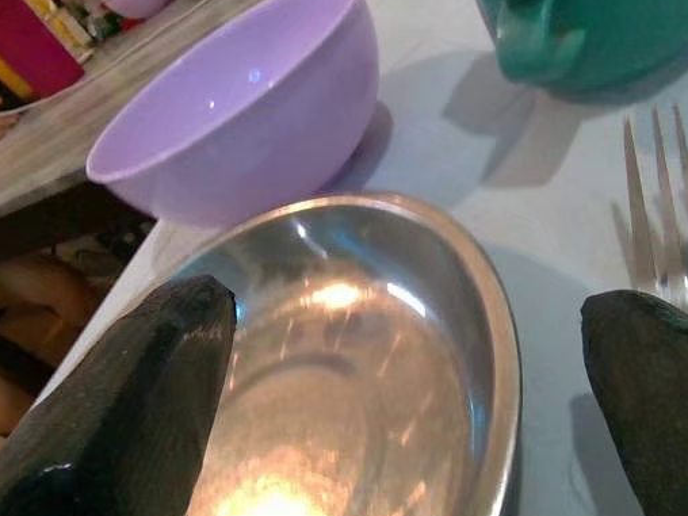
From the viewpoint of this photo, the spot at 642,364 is 7.8 cm away.
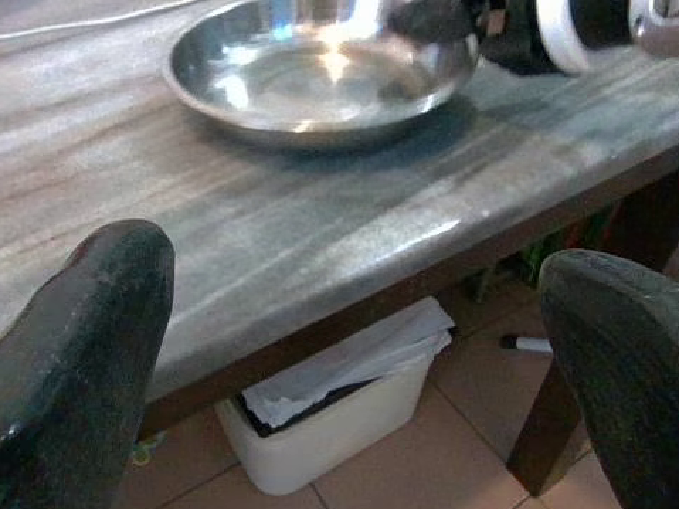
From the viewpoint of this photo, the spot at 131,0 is 41.1 cm away.
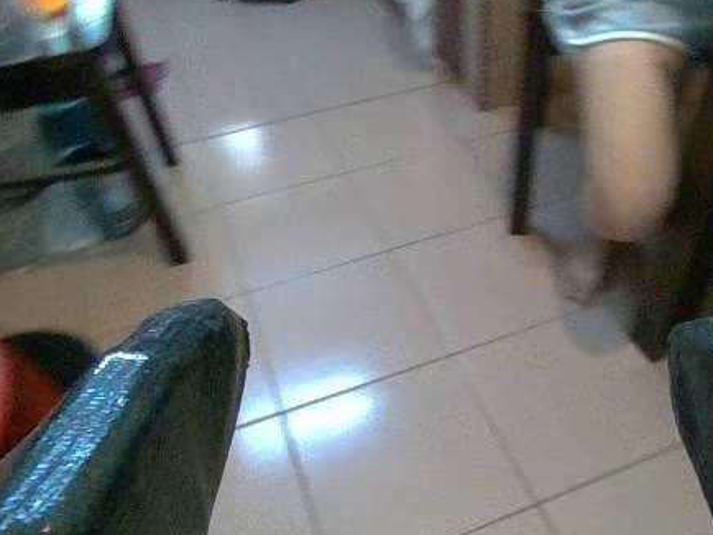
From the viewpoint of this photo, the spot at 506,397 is 95.0 cm away.
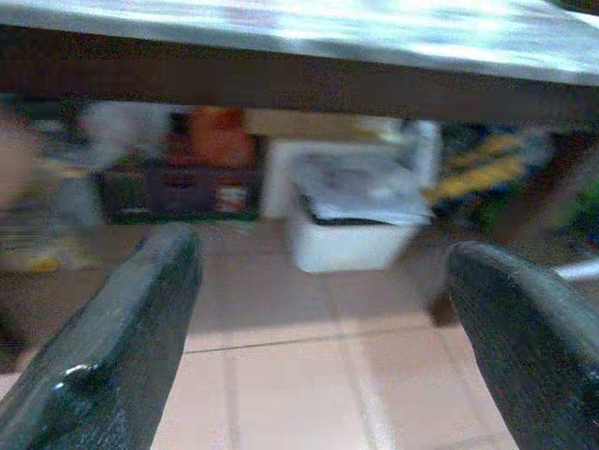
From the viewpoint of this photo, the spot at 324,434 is 78.8 cm away.
